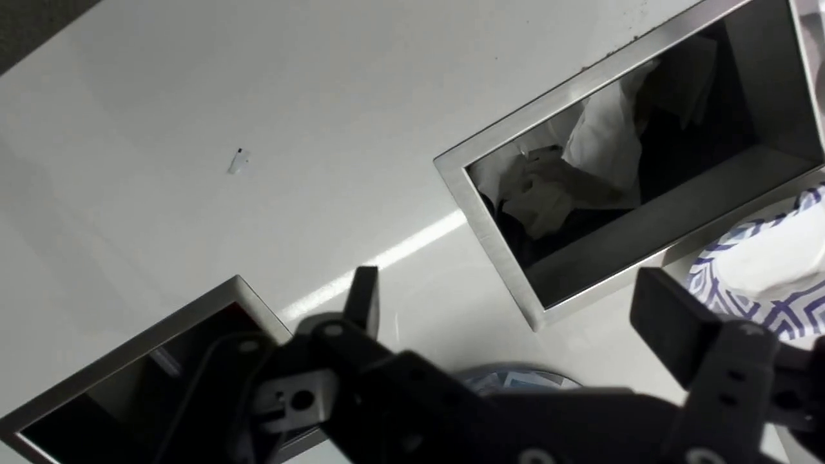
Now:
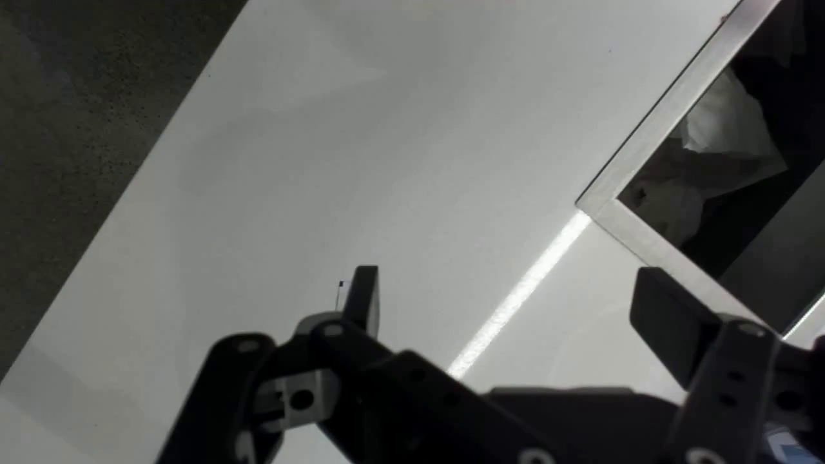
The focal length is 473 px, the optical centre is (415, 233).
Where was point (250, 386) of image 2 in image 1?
on the gripper
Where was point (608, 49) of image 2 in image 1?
[495, 56]
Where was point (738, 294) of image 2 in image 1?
[540, 275]
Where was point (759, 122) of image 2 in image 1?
[633, 162]
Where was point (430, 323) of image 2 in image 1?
[298, 206]
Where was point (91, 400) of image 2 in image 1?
[11, 165]
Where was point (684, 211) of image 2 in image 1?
[554, 210]
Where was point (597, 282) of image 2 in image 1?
[430, 223]
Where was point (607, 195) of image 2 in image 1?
[457, 163]
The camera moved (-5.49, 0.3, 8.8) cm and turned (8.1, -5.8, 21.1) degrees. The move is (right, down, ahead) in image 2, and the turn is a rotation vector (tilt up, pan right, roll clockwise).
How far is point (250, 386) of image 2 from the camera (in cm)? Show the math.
Match in image 1: it moves with the camera, so can't triangulate
Estimated depth ≈ 9.4 cm
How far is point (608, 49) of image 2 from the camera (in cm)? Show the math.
Match in image 1: (495, 56)
Lens distortion: small
Without the rotation = (495, 56) rotated by (-8.1, 5.8, -21.1) degrees = (484, 101)
Shift in x = 484 - 608 = -124 px
Pixels from centre = 484 - 415 = 69 px
Depth = (focal length * move right - pixels from centre * move ahead) / shift = (473 * (-5.49) - 69 * 8.8) / (-124) = (-2596.77 - 607.2) / (-124) = -3203.97 / (-124) = 25.8 cm
